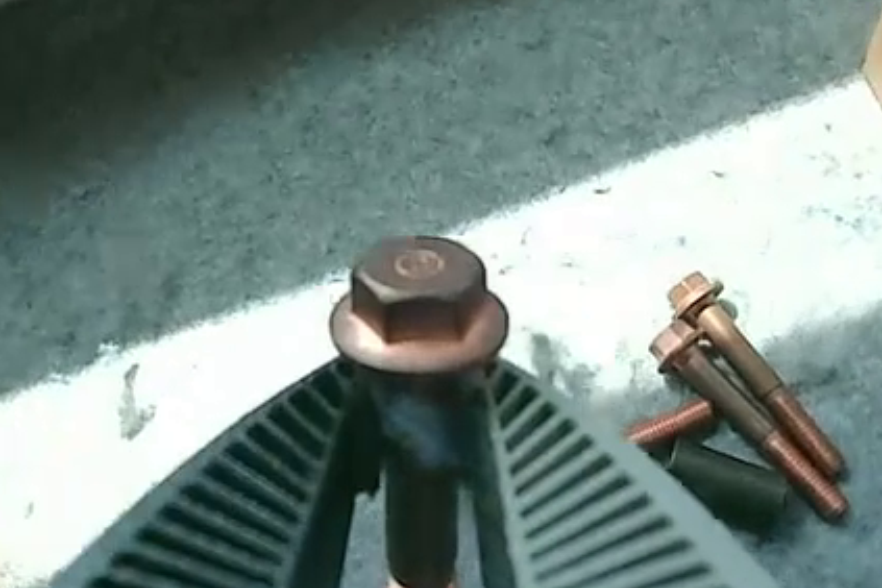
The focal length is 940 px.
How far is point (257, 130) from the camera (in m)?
0.390
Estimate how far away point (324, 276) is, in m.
0.354
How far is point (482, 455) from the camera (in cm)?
10.6
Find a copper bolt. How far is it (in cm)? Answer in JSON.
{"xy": [695, 303], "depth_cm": 31.0}
